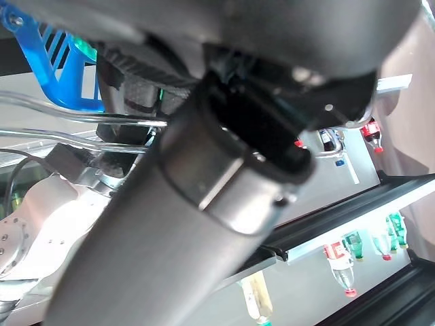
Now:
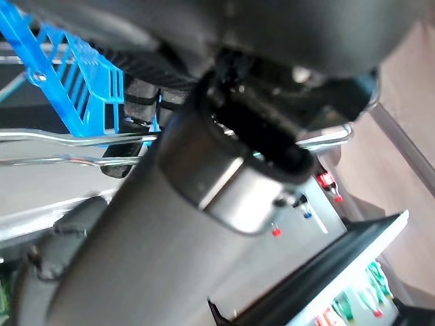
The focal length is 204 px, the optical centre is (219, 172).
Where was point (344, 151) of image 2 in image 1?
[401, 99]
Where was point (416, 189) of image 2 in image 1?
out of view
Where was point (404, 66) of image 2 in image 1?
out of view
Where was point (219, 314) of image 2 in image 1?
hidden
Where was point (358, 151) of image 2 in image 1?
[418, 100]
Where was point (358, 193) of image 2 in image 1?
[405, 147]
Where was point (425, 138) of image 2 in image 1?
out of view
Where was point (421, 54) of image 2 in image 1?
out of view
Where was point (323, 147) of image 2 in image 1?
hidden
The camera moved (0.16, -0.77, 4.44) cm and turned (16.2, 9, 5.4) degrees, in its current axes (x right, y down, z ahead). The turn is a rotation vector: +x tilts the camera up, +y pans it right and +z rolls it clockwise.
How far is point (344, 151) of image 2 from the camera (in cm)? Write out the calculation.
Match in image 1: (401, 99)
Lens distortion: small
Corrected for the turn = (401, 99) rotated by (-16.2, -9, -5.4) degrees = (338, 151)
Parallax in x = 338 - 344 = -6 px, too small to triangulate
Depth ≈ 110.7 cm
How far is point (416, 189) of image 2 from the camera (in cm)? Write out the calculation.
Match in image 1: out of view, so can't triangulate
Depth ≈ 89.5 cm
